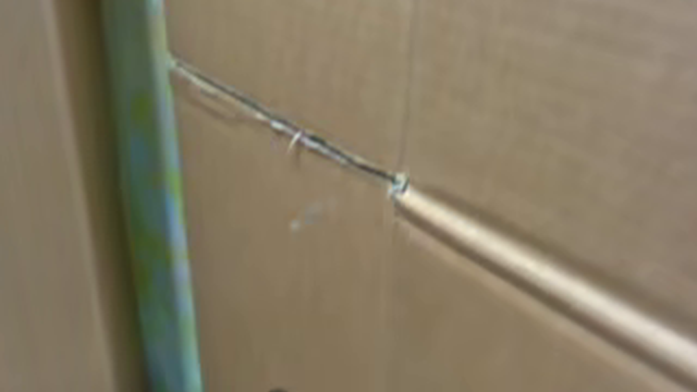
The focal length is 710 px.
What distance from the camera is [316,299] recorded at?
369 mm

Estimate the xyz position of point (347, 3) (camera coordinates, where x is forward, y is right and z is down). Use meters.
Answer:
(0.284, -0.001, -0.076)

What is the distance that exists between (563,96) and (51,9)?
0.977 ft

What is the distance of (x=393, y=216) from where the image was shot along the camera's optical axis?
11.75 inches

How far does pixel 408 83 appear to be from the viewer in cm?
26.9

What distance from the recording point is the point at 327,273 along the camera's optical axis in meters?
0.353

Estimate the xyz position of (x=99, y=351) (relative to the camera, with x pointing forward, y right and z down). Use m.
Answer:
(0.504, -0.186, 0.116)

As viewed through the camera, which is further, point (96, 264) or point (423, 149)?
point (96, 264)

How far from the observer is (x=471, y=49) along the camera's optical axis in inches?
9.51

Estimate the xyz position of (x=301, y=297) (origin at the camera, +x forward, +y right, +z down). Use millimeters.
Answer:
(381, -26, 55)

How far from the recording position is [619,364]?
9.05 inches

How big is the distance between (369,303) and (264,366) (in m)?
0.146

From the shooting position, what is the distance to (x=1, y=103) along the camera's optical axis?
39.0 centimetres

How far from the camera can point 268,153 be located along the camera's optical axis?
0.364 meters

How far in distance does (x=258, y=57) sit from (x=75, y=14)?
0.133m

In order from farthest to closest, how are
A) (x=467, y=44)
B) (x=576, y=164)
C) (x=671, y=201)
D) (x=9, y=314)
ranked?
(x=9, y=314) > (x=467, y=44) > (x=576, y=164) > (x=671, y=201)

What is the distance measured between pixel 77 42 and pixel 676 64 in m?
0.332

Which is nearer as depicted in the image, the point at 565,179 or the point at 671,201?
the point at 671,201

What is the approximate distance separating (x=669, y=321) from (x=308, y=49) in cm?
17.9

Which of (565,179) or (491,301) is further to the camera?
(491,301)

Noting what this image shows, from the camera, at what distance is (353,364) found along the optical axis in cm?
36.0

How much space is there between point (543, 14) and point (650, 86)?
0.038 m

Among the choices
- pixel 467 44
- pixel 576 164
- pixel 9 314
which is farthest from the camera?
pixel 9 314
